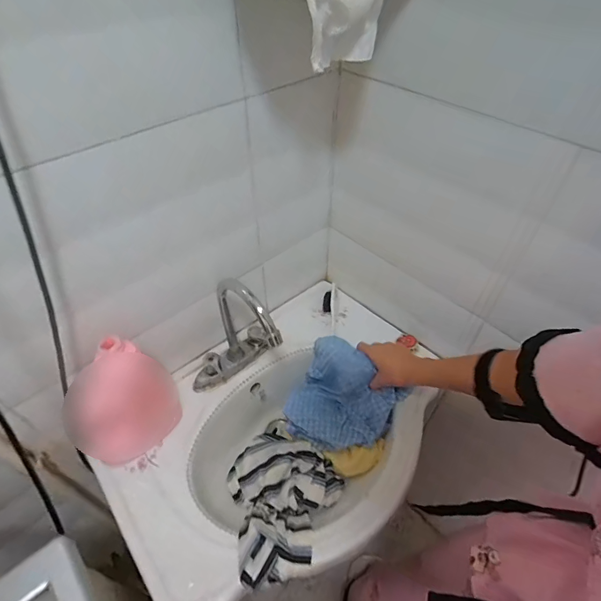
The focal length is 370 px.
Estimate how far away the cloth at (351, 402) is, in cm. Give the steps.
Opposite edges: (362, 352), (315, 446)
Actual size ≈ 19.4 cm
Size in pixels = √((362 - 315)² + (446 - 352)²) = 105 px
Distance from the camera = focal length × actual size / size in pixels = 370 × 19.4 / 105 = 68.4 cm
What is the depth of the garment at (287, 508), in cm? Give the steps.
Opposite edges: (268, 433), (268, 584)
Actual size ≈ 24.5 cm
Size in pixels = 584 - 433 = 151 px
Distance from the camera = focal length × actual size / size in pixels = 370 × 24.5 / 151 = 60.0 cm
